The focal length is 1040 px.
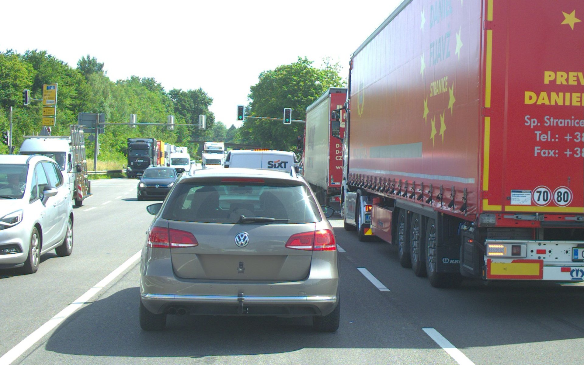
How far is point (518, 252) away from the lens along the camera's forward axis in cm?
1034

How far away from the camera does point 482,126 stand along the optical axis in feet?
33.9

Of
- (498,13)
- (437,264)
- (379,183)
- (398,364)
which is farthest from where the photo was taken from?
(379,183)

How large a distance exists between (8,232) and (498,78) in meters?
7.21

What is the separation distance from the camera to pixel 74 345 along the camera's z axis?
8654 millimetres

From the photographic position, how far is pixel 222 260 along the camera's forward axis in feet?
27.7

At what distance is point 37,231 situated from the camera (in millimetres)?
14243

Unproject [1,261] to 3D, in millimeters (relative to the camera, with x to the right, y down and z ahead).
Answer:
(-3891, 1100, 14036)

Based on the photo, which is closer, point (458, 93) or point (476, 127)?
point (476, 127)

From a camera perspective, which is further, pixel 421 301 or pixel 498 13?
pixel 421 301

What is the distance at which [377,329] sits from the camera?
31.7 feet

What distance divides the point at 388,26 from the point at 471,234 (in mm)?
7562

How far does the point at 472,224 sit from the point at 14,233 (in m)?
6.37

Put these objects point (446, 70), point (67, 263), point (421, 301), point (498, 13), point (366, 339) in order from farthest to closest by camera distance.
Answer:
point (67, 263)
point (446, 70)
point (421, 301)
point (498, 13)
point (366, 339)

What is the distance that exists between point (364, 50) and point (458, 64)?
36.0 feet

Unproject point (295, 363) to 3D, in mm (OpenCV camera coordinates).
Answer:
(42, 1414, 8013)

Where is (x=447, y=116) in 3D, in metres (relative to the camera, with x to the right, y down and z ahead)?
(1.88, -0.74, 12.45)

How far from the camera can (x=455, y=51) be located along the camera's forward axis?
11942 mm

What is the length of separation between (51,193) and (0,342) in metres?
6.71

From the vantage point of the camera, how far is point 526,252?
1035cm

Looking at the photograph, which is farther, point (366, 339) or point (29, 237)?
point (29, 237)

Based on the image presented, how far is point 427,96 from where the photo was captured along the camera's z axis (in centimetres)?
1384

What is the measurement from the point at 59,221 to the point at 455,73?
6.33m
